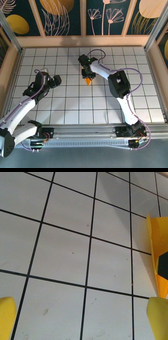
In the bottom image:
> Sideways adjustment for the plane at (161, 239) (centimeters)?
19.4 cm to the right
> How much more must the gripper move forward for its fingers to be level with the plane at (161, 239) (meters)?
0.263 m
